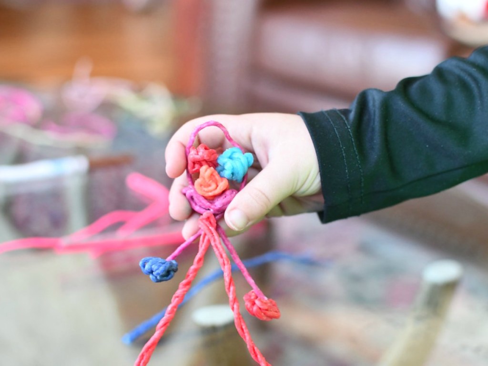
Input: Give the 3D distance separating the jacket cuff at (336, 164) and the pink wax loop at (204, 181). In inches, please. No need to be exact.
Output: 4 inches.
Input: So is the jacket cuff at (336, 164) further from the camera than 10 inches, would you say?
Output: Yes.
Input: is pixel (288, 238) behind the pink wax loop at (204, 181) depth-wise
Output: Yes.
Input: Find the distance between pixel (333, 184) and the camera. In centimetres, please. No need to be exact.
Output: 57 centimetres.
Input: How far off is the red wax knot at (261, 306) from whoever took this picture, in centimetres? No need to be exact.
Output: 50 centimetres.
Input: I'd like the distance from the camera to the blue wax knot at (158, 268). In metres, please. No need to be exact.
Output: 0.50 metres.
